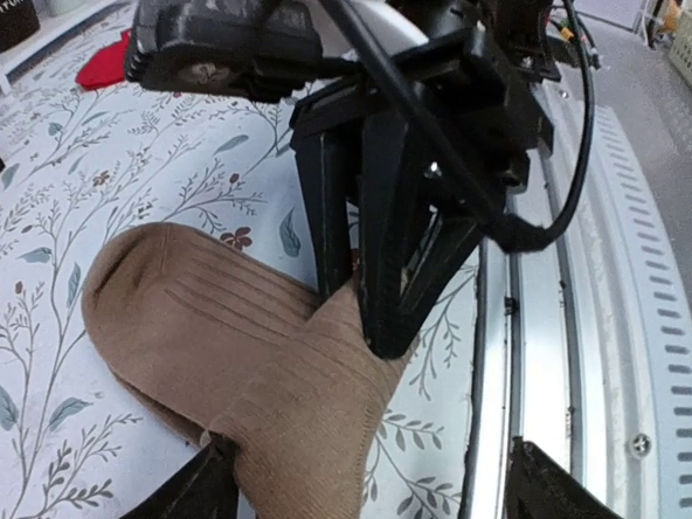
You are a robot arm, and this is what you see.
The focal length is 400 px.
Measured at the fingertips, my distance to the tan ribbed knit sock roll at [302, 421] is 2.3 cm.
